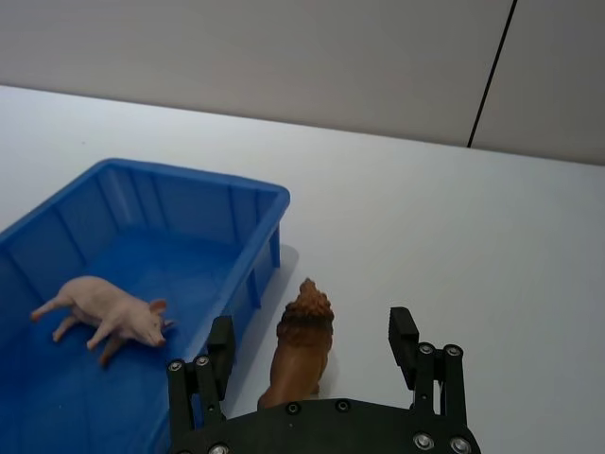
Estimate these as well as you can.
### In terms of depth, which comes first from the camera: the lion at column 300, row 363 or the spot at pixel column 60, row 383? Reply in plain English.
That would be the lion at column 300, row 363.

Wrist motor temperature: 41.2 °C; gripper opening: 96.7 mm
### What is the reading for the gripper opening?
The gripper opening reads 96.7 mm.

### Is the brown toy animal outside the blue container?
Yes, the brown toy animal is outside the blue container.

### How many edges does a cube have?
Twelve edges

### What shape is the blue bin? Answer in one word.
Rectangular

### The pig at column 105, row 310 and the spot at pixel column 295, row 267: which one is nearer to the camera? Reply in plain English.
The pig at column 105, row 310, it seems.

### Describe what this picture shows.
A black two-fingered gripper is over a brown toy animal on a white surface, next to a blue plastic bin with a toy pig inside.

